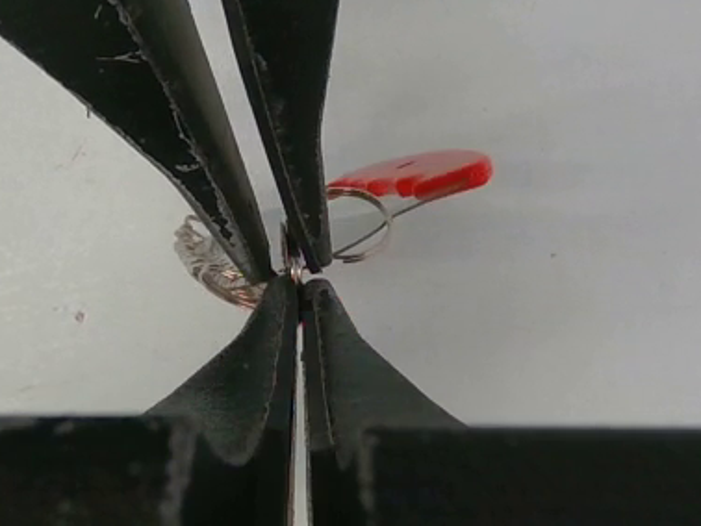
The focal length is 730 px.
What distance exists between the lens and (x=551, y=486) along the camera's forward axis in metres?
0.034

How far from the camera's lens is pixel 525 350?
0.348 meters

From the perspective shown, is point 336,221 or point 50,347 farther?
point 336,221

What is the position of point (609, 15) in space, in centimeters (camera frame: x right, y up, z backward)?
(13.0, 12.5, -36.4)

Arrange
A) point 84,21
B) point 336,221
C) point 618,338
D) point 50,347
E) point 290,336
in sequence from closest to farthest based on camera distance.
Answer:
point 84,21 → point 290,336 → point 50,347 → point 336,221 → point 618,338

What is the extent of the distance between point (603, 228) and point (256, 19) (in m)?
0.299

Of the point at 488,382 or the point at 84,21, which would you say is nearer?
the point at 84,21

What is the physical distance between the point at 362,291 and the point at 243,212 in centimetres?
20.4

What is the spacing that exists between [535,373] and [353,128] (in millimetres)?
142

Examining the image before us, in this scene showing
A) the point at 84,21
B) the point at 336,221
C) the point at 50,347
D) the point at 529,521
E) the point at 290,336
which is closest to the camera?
the point at 529,521

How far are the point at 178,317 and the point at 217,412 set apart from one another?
0.240 m

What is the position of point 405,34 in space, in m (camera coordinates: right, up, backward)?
(0.026, 0.109, -0.341)

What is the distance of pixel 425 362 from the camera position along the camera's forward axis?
1.107ft

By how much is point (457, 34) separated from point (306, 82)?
0.861ft

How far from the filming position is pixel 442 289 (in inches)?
13.40

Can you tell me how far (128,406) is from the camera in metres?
0.308

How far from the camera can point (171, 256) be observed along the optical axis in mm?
314

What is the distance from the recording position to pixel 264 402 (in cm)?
8.5

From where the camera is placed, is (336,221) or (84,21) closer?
(84,21)

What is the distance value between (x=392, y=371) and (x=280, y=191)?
0.146 ft

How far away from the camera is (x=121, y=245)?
309mm

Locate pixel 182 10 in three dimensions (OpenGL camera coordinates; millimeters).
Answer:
(-29, 43, -119)

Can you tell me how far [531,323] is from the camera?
13.75 inches
